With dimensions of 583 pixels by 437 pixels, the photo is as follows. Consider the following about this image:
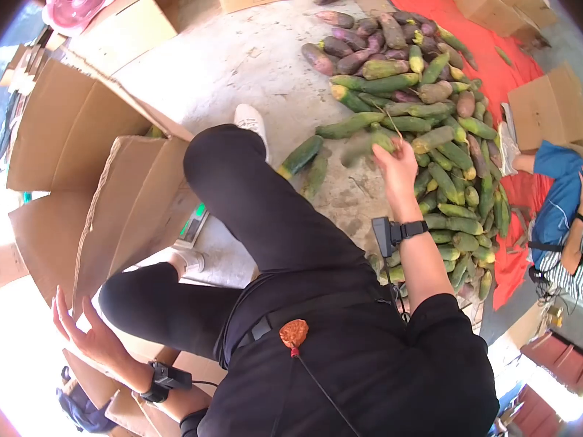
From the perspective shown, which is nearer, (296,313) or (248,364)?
(248,364)

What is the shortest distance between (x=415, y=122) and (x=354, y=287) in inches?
22.00

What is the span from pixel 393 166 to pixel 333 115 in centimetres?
42.2

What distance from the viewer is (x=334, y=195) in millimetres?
735

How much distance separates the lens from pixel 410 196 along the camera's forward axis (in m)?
0.35

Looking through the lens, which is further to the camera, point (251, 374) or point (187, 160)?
point (187, 160)

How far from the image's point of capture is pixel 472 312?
2.622 ft

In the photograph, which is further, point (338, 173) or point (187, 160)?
point (338, 173)

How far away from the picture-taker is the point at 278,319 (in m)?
0.29

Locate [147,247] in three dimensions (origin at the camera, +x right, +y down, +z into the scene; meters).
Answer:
(-0.342, 0.068, 0.451)

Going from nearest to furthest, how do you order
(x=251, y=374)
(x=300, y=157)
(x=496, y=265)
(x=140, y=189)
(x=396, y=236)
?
(x=251, y=374), (x=140, y=189), (x=396, y=236), (x=300, y=157), (x=496, y=265)

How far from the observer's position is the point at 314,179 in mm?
673

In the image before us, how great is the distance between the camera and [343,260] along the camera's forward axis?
394 millimetres

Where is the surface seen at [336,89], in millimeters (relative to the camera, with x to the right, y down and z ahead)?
(150, -434, 654)

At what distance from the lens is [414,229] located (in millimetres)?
339

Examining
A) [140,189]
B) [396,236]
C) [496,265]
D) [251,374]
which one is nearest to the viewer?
[251,374]

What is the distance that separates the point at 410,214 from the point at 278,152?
499mm

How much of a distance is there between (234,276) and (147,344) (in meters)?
0.39

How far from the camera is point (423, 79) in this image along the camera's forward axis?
21.92 inches

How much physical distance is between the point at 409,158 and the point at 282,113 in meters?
0.48

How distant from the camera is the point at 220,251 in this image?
0.77m

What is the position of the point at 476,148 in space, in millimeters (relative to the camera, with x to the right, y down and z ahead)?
(674, -256, 584)

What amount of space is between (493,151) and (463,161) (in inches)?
11.66
